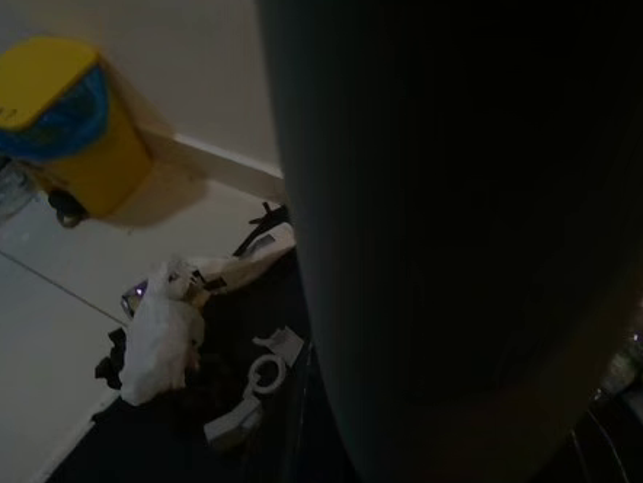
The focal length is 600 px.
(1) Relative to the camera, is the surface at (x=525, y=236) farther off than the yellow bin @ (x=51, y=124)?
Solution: Nope
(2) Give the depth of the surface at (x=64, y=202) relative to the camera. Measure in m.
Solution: ~0.938m
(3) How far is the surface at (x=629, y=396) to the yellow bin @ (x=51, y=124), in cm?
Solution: ~80.0cm
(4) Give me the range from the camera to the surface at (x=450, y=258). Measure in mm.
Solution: ~47mm
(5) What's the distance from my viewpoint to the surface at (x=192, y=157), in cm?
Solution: ~92.1cm
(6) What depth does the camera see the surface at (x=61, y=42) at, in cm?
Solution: ~88.9cm
